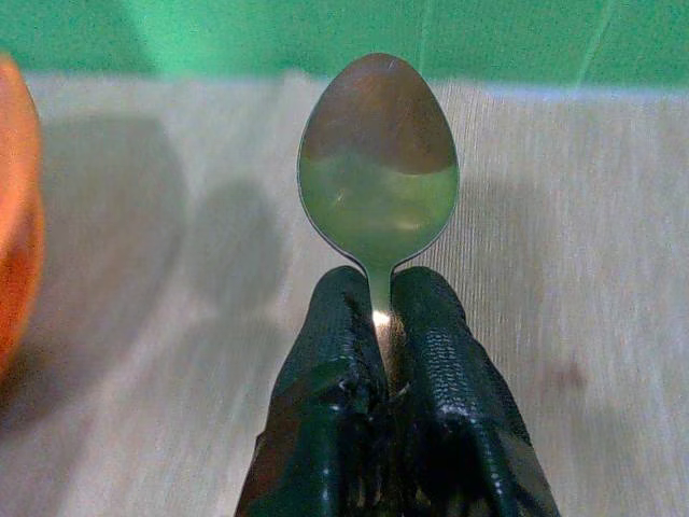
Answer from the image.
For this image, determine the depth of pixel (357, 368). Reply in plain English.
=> Approximately 6.3 cm.
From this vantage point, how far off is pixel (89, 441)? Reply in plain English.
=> It's about 14.7 cm away.
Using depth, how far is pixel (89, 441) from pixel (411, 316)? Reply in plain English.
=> My estimate is 13.1 cm.
